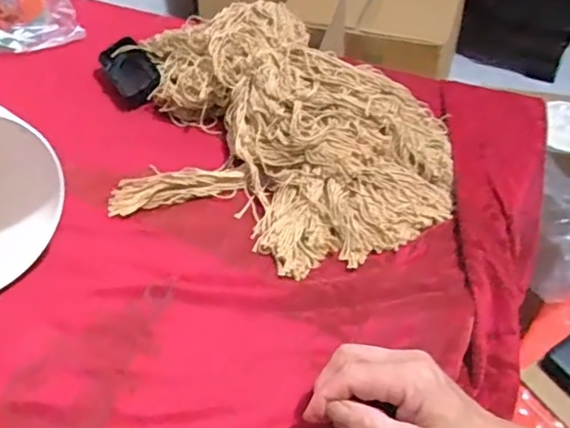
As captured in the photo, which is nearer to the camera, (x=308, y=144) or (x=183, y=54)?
(x=308, y=144)

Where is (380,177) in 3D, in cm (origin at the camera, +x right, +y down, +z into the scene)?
(9.1, -3.4, 54.1)

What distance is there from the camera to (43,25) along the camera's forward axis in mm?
792

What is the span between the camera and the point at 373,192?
53.3cm

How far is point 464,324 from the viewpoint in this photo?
1.506 feet

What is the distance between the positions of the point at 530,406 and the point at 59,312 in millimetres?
625

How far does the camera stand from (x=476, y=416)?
0.356 metres

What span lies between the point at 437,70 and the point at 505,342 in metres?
1.259

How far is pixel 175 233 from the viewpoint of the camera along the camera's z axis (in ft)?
1.761

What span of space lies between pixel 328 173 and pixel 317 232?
0.059 metres

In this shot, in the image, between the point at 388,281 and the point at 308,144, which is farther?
the point at 308,144

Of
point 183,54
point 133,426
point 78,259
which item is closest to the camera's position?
point 133,426

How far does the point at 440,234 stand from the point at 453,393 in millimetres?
194

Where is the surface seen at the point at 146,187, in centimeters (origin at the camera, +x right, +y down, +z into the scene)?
(-13.6, -2.6, 56.6)

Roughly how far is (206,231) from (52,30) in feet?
1.453

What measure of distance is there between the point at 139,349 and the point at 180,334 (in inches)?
1.30

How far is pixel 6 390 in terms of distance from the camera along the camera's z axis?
431mm

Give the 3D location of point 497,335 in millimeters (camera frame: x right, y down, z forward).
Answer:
(176, 101, 467)

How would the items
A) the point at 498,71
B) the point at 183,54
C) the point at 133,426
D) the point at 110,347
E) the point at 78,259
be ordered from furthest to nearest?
the point at 498,71
the point at 183,54
the point at 78,259
the point at 110,347
the point at 133,426

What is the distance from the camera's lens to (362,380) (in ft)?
1.174

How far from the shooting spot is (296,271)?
1.635 ft

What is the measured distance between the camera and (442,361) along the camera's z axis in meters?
0.437

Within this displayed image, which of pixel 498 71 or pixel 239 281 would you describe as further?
pixel 498 71
